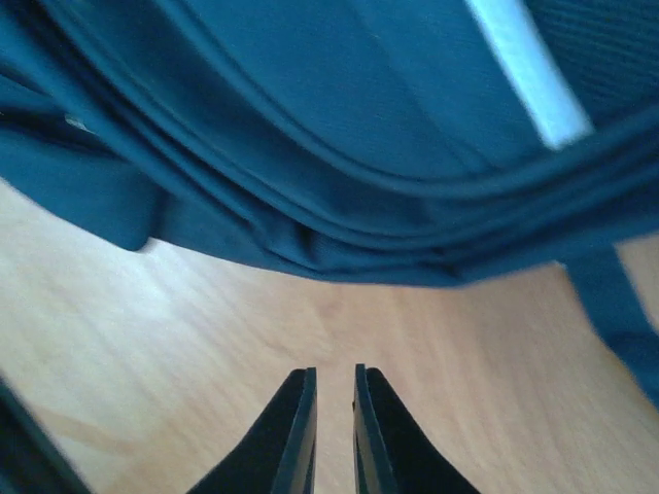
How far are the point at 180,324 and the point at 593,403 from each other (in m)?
0.200

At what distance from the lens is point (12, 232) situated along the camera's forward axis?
183 millimetres

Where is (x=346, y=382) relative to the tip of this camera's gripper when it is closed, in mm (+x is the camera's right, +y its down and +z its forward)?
(7, 31, 96)

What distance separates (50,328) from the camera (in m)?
0.190

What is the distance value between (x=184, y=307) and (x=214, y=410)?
0.053 meters

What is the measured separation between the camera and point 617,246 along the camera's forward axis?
17.8cm

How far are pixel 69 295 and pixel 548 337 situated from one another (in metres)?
0.225

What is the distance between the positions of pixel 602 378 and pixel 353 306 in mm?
124

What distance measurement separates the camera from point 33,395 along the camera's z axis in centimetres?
19.5

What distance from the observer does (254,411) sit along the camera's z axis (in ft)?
0.638

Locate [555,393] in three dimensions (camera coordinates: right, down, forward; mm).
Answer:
(108, 70, 191)

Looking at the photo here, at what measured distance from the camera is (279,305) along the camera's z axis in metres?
0.186

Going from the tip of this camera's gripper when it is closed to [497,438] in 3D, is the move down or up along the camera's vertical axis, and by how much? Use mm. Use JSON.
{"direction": "down", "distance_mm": 60}

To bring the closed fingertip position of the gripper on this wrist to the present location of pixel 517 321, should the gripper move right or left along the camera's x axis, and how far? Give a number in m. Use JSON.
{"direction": "right", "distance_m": 0.086}

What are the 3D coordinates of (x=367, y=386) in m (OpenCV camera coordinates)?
(0.007, 0.028, 0.081)

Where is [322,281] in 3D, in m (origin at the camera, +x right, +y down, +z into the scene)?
(-0.003, 0.016, 0.182)

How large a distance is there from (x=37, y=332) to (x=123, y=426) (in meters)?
0.061

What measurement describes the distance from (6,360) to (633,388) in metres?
0.301

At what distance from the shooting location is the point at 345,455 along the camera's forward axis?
0.197m

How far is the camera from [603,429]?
0.633 feet

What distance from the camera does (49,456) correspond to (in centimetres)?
20.0

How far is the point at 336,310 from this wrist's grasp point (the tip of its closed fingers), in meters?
0.091
